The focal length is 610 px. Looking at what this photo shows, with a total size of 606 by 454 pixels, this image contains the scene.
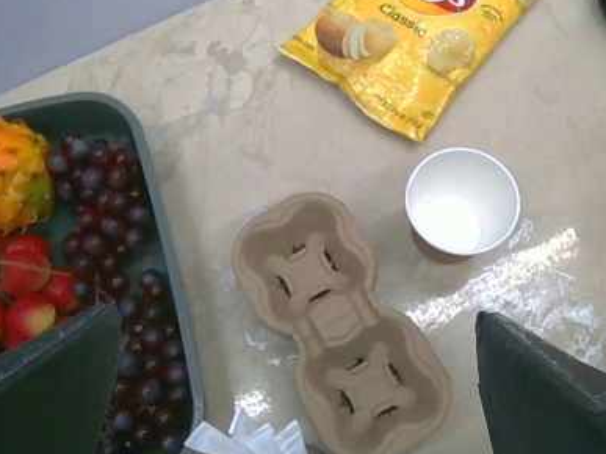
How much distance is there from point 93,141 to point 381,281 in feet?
0.97

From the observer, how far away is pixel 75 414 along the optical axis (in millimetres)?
123

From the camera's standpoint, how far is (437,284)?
0.54m

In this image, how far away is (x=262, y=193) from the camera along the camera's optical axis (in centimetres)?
58.2

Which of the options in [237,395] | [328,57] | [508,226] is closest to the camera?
[508,226]

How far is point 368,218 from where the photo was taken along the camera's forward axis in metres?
0.57

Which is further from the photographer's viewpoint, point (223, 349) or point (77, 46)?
point (77, 46)

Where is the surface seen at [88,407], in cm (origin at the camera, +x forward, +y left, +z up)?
(13.0, 4.5, -3.8)

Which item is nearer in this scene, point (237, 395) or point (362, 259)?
point (362, 259)

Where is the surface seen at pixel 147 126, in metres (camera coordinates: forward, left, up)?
(0.613, 0.154, 0.101)

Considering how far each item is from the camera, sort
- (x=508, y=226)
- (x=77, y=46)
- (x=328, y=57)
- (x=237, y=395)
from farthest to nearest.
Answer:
1. (x=77, y=46)
2. (x=328, y=57)
3. (x=237, y=395)
4. (x=508, y=226)

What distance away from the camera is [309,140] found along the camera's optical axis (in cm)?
59.4

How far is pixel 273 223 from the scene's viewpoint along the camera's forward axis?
19.75 inches

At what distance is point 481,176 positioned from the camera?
19.05 inches

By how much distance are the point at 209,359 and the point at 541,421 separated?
0.46m

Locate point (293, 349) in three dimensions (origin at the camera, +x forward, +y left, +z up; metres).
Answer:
(0.537, 0.008, -0.107)

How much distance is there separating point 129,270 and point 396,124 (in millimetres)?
282

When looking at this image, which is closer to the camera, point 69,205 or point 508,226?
point 508,226

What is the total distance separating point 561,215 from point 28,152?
0.47 metres

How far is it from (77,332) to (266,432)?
0.20 metres

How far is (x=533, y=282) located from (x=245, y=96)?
0.33m

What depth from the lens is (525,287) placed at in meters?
0.54

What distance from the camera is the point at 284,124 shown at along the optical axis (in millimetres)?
601
